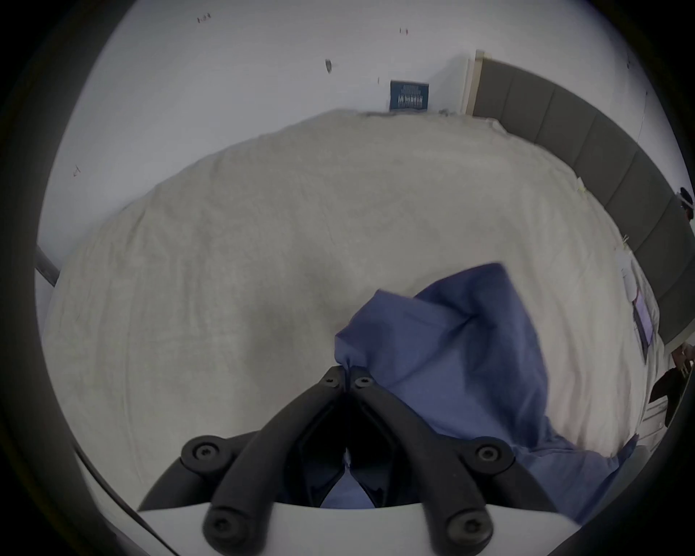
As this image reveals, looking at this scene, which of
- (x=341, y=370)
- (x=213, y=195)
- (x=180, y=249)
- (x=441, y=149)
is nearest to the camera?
(x=341, y=370)

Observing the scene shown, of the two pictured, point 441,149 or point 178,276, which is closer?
point 178,276

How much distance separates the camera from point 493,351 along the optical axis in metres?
0.122

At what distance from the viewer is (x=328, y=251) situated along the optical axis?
0.200 metres

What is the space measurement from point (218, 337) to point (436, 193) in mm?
302

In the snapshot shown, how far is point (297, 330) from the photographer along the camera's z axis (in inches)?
6.27

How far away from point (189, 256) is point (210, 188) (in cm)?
17.4

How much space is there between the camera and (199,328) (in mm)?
159

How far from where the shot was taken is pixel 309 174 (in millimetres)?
284

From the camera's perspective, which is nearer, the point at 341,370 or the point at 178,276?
the point at 341,370

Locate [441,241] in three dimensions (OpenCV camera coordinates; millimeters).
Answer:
(99, -40, 202)

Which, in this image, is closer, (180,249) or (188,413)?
(188,413)

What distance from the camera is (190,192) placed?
1.016ft

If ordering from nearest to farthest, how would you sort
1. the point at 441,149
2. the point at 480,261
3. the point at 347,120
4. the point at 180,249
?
1. the point at 480,261
2. the point at 180,249
3. the point at 441,149
4. the point at 347,120

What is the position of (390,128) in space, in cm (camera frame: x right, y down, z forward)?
(10.3, -36.6, 40.6)

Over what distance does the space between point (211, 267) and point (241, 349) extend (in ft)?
0.353

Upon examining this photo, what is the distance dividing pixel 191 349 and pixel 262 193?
0.226 m

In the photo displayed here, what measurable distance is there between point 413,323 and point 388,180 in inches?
8.39

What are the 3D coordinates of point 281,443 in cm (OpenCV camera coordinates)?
(-2.1, 5.1, 4.9)

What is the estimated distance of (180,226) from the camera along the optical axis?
247 millimetres

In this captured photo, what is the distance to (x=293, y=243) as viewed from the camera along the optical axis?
0.684 ft

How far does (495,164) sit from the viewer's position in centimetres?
30.8

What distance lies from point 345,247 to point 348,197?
8.2cm
